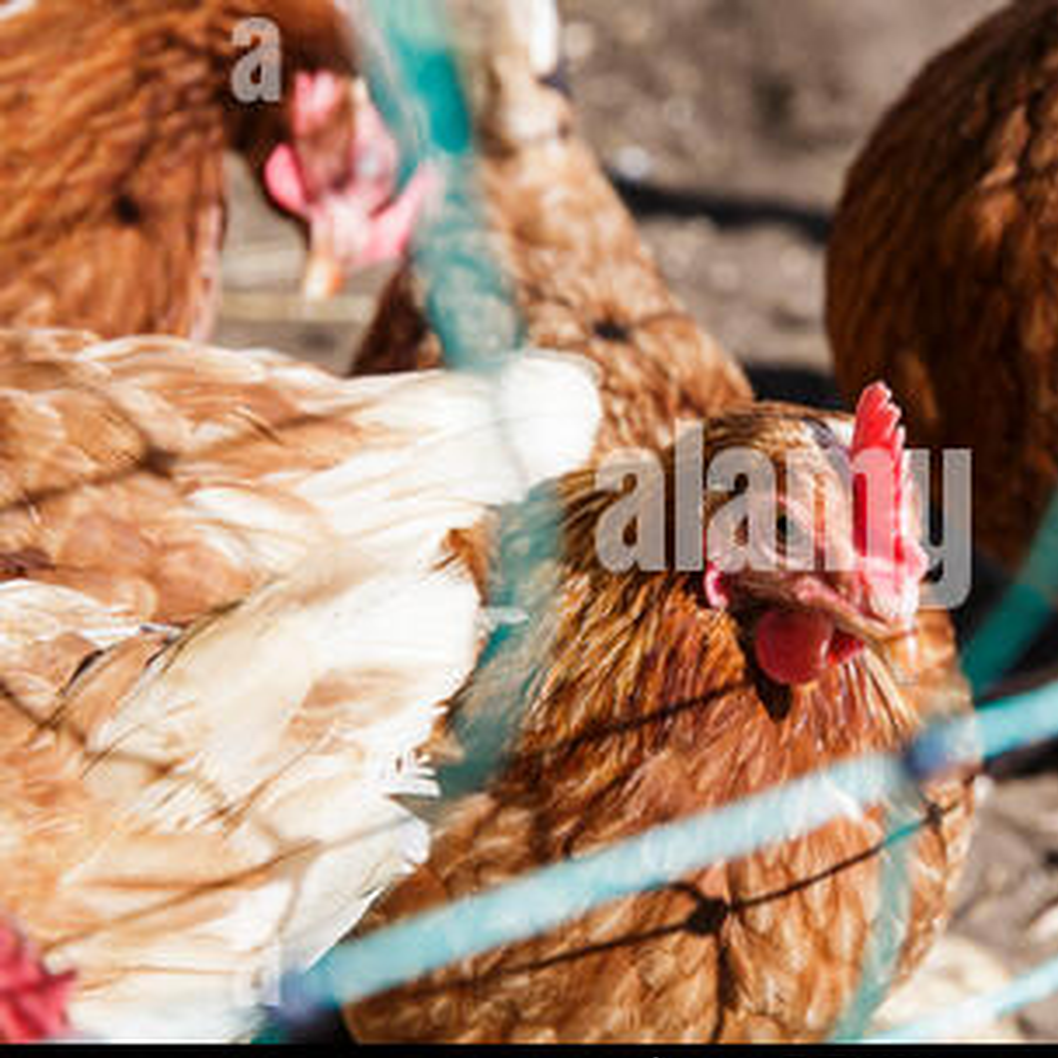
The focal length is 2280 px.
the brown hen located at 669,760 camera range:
17.3 inches
